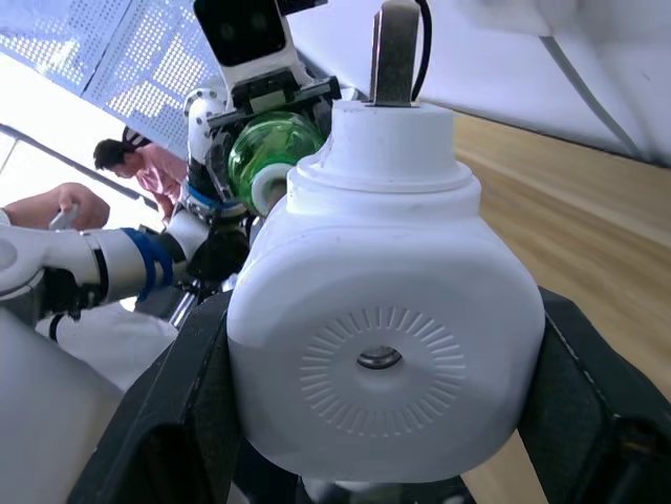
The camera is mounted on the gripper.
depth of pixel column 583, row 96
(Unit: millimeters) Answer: About 355 mm.
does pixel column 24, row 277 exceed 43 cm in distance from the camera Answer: No
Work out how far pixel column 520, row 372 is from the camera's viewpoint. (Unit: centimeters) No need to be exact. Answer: Close to 7 cm.
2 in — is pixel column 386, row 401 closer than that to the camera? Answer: No
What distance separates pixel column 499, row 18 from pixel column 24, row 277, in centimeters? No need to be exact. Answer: Around 44 cm.
